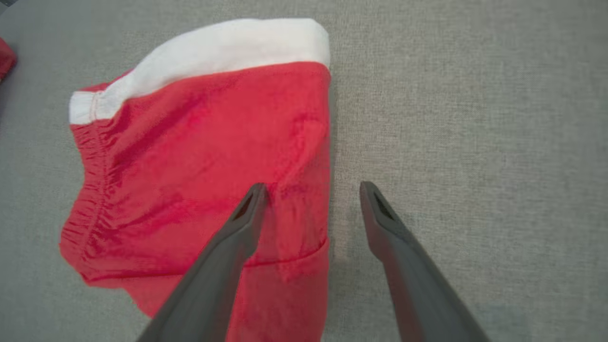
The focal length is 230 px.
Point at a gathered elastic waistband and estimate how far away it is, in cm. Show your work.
Location: (88, 189)
Endpoints: (78, 268), (92, 123)
Apparent span = sqrt((92 - 78)^2 + (268 - 123)^2) = 146 px
True span: about 8.4 cm
Distance = focal length * true span / apparent span = 230 * 8.4 / 146 = 13.2 cm
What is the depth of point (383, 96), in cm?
15.1
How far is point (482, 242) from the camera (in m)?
0.12
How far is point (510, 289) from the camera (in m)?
0.12
